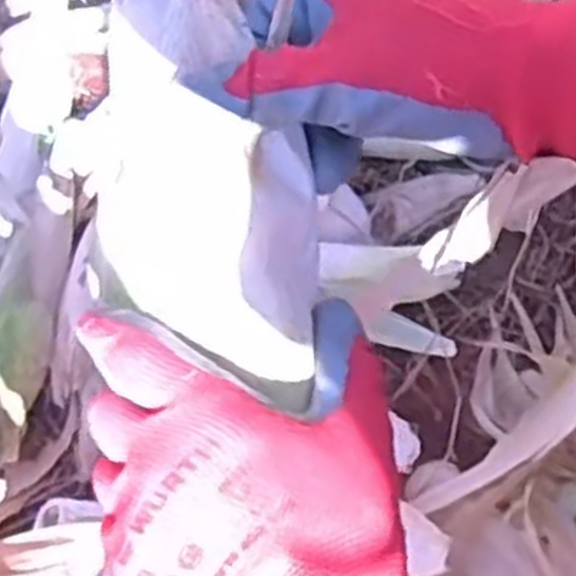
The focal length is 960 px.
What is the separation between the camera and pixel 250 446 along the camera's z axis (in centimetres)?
29.0

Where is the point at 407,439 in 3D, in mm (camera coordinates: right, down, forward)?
(88, 109, 694)

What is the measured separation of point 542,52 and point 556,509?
41.8cm

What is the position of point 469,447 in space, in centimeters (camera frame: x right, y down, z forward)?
(14.0, 12.2, 73.0)

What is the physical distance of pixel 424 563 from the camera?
0.62 meters

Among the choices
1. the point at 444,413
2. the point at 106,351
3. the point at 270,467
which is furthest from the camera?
the point at 444,413

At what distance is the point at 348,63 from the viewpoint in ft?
1.00

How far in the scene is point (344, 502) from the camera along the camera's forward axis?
0.29 meters

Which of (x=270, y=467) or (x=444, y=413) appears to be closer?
(x=270, y=467)

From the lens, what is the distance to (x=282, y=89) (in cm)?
30.9

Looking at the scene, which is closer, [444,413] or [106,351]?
[106,351]

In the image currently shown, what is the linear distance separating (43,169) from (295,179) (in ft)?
1.78

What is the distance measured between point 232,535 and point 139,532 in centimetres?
2.9

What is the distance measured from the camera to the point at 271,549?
0.28 m

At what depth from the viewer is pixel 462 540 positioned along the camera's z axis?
652 mm

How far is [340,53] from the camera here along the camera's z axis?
1.007 feet

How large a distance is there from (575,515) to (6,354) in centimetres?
43.9

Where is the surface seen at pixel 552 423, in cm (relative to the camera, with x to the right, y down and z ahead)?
(18.2, 9.3, 64.8)

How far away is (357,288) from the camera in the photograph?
2.399ft

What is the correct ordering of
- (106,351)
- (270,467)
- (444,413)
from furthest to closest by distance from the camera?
(444,413), (106,351), (270,467)

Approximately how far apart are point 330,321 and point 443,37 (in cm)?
11.0

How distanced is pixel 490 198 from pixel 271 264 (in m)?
0.08
